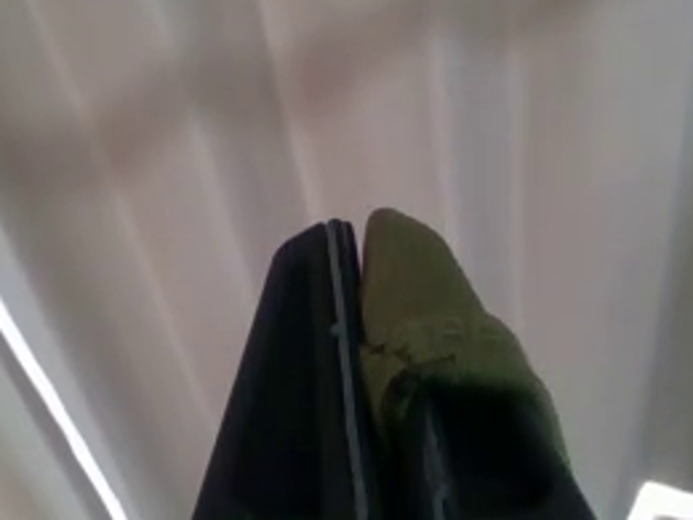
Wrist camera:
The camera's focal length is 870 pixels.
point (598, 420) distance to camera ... 105.6 cm
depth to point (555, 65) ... 75.6 cm
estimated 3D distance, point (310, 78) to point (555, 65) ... 21.6 cm
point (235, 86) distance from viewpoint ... 68.4 cm
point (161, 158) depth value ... 68.3 cm
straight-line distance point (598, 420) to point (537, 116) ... 44.2 cm
